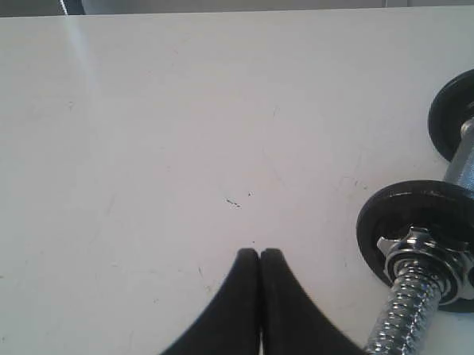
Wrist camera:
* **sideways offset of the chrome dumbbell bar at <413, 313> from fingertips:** Right by 7.4 cm
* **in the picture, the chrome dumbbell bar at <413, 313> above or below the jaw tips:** Below
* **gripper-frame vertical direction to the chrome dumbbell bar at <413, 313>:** Down
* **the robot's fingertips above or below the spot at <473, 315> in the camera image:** Above
